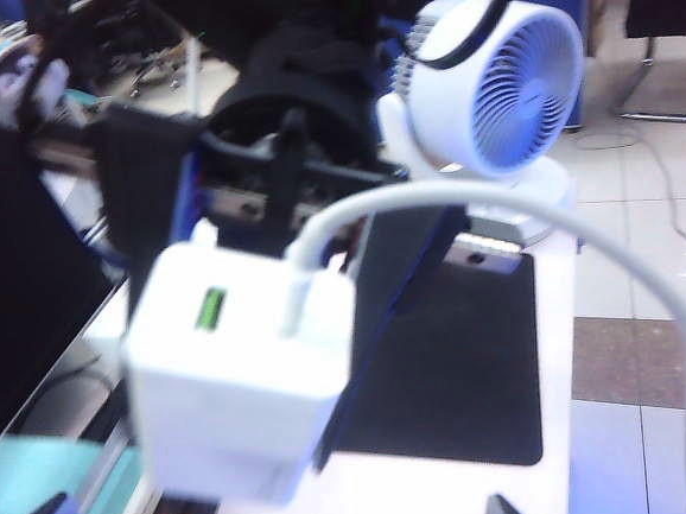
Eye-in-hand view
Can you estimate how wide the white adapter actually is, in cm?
About 4.2 centimetres, judging by the image.
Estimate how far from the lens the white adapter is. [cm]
Roughly 10.9 centimetres.
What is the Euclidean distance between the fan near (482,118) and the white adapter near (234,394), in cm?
58.7 centimetres or so.
